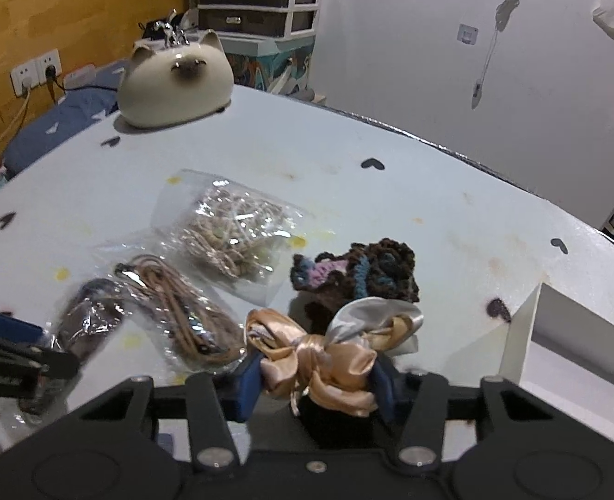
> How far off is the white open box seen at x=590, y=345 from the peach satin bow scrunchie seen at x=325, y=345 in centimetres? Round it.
27 cm.
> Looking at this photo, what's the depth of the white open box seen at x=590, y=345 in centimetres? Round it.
22 cm.
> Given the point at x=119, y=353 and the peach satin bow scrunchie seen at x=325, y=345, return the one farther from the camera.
The point at x=119, y=353.
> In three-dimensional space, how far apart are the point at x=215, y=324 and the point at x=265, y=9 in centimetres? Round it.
93 cm.
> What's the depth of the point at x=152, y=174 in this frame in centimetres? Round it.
36 cm.
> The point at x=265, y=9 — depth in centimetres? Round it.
80 cm.
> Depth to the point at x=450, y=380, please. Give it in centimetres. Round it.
22 cm.
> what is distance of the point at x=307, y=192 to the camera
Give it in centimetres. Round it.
36 cm.
